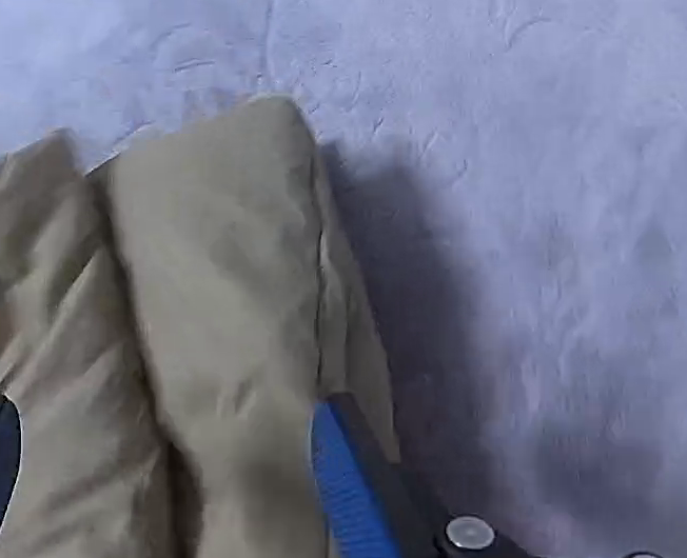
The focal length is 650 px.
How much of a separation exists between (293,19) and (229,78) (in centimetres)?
4.2

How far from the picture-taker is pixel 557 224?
0.753 ft

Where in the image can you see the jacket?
(224,264)

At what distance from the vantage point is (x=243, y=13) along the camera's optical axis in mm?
298

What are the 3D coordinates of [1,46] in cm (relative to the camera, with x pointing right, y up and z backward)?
(-22.0, 15.6, -36.7)

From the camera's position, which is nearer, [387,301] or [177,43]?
[387,301]

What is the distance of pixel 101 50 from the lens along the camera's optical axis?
0.328 m

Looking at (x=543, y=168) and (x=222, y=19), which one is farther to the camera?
(x=222, y=19)

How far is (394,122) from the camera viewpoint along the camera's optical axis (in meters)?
0.258

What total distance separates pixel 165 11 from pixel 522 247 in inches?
8.70

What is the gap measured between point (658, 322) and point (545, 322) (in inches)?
1.68

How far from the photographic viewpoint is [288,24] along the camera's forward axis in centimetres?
28.6

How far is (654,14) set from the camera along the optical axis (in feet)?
0.715

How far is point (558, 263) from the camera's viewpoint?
228mm

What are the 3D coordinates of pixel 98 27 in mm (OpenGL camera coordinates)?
(-135, 145, -333)

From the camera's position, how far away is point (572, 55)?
0.232 meters

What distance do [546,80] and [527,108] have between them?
14mm
